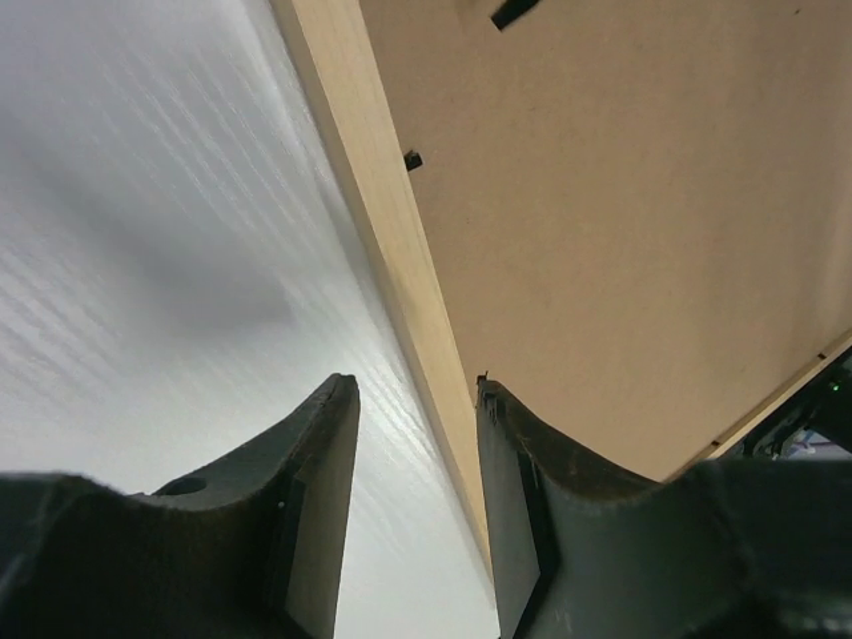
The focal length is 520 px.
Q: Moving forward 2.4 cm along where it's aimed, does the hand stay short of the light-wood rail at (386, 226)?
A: Yes.
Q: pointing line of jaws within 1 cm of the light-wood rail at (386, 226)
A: No.
